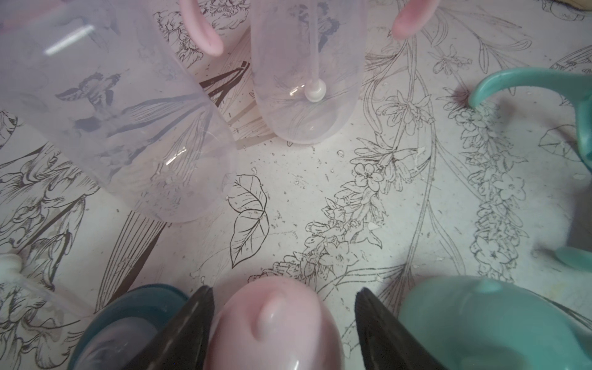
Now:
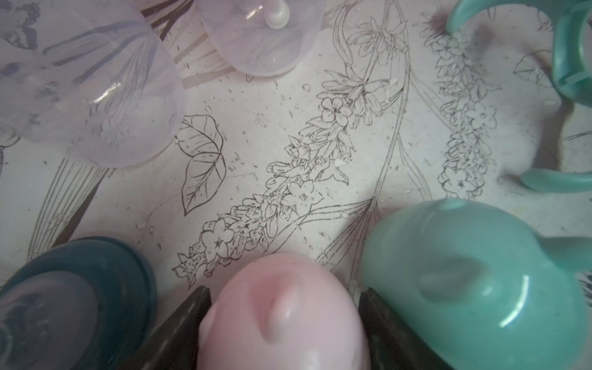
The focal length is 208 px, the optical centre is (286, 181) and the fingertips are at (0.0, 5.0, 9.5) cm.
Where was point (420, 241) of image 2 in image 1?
[458, 322]
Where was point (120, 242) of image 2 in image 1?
[179, 291]
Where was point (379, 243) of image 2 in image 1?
[415, 312]
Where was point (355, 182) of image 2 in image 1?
[388, 246]
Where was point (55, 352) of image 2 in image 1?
out of view
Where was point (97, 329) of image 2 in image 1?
out of view
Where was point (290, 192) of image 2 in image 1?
[327, 252]
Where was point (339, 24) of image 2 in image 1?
[368, 96]
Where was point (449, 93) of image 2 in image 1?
[475, 164]
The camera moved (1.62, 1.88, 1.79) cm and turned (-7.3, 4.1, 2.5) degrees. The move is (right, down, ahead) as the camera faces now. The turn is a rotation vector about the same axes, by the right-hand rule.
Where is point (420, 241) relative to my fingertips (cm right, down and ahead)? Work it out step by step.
In image 1: (458, 322)
Lens distortion: small, but non-square pixels can throw off triangulation
Depth ≈ 8.1 cm
Right of the camera ≈ 5.3 cm
Down from the camera ≈ 2.2 cm
From the fingertips = (right, down, depth) - fingertips = (5.3, 2.2, 8.1) - (0.0, 5.0, 9.5) = (5.3, -2.8, -1.4) cm
Between the fingers? no
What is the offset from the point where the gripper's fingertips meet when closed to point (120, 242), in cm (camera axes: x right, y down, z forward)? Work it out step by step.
In image 1: (179, 291)
Lens distortion: small
With the camera's turn undone = (179, 291) rotated by (7.3, -4.1, -2.5) degrees = (171, 267)
Disparity in x = 171 - 120 = 51 px
Pixels from centre = 171 - 286 = -115 px
Depth = (focal length · move right - pixels from centre · move ahead) / disparity = (208 · 1.62 - (-115) · 1.79) / 51 = (336.96 - (-205.85)) / 51 = 542.81 / 51 = 10.6 cm
Right of the camera ≈ -8.4 cm
Down from the camera ≈ 2.9 cm
From the fingertips = (right, down, depth) - fingertips = (-8.4, 2.9, 10.6) - (0.0, 5.0, 9.5) = (-8.4, -2.1, 1.1) cm
Between the fingers? no
